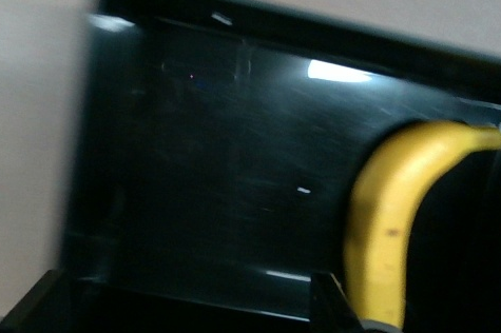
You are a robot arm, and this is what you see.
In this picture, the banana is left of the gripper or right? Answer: right
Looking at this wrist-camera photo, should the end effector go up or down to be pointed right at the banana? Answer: up
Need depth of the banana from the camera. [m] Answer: 0.293 metres
